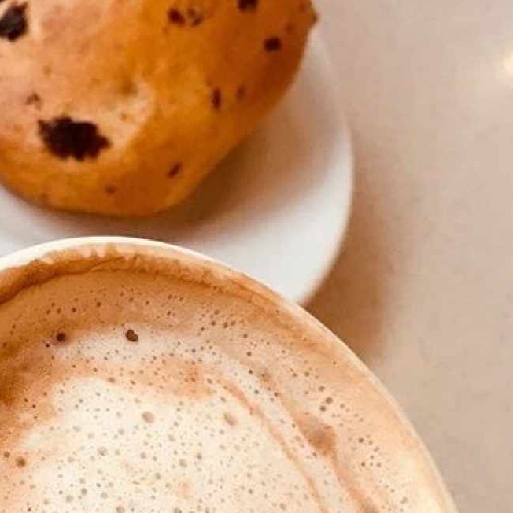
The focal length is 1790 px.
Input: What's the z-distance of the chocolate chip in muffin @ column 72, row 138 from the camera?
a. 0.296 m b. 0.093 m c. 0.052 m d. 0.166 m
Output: a. 0.296 m
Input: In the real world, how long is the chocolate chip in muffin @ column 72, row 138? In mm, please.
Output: 12 mm
